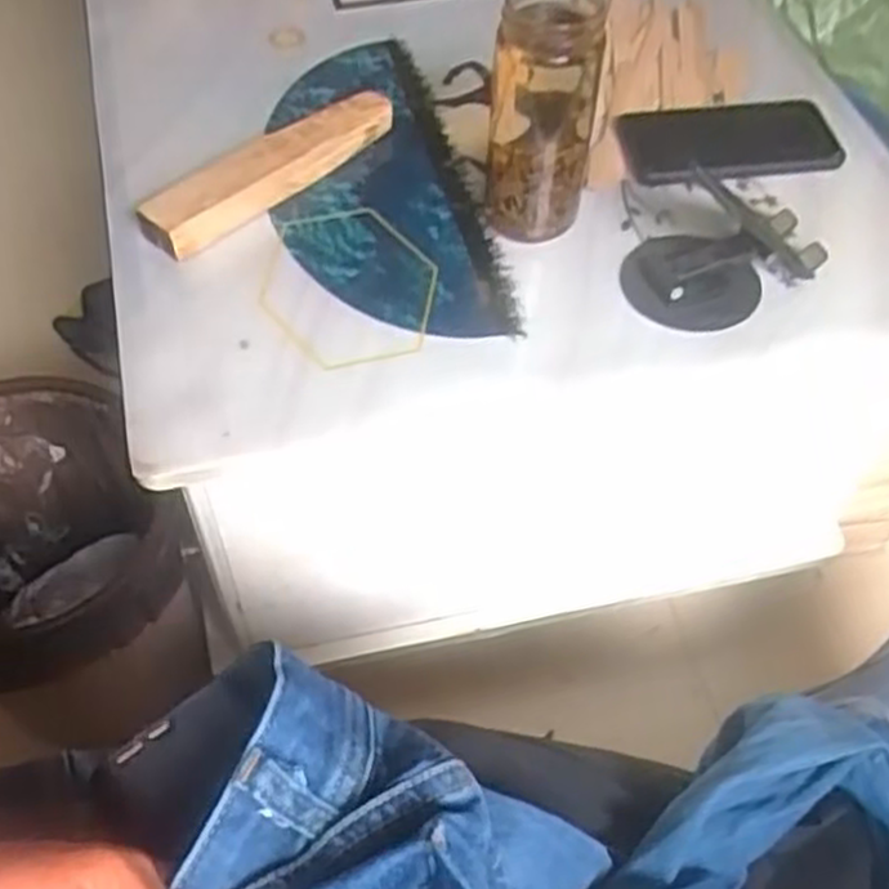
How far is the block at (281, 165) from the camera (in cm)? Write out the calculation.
Edges: (151, 238), (391, 102)
Actual size ≈ 20.4 cm
Size in pixels = √((391 - 151)² + (238 - 102)²) = 276 px
Focal length ≈ 980 px
Distance = focal length × actual size / size in pixels = 980 × 20.4 / 276 = 72.4 cm
